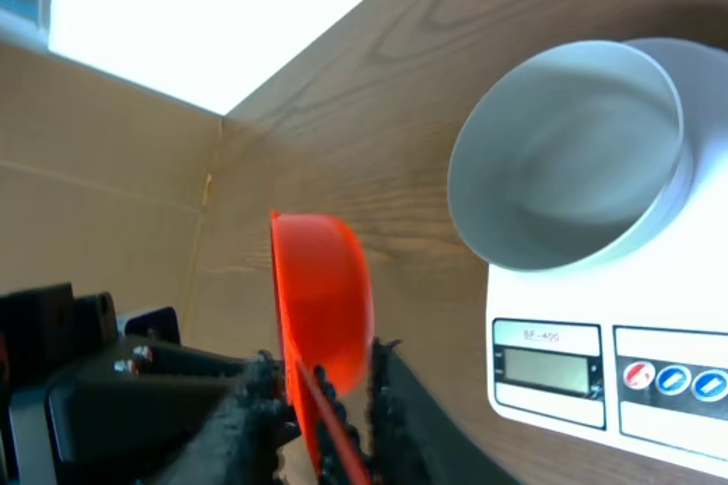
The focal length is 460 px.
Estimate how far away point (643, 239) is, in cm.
20.6
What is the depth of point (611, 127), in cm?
24.3
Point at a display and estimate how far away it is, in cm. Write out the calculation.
Position in the image: (544, 368)
Opposite edges: (504, 364), (587, 376)
Span in pixels = sqrt((587 - 504)^2 + (376 - 364)^2) = 84 px
Real span: about 4.8 cm
Depth = focal length * real span / span in pixels = 460 * 4.8 / 84 = 26.3 cm
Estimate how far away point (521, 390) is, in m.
0.28
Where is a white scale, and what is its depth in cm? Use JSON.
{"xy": [625, 337], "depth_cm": 23.4}
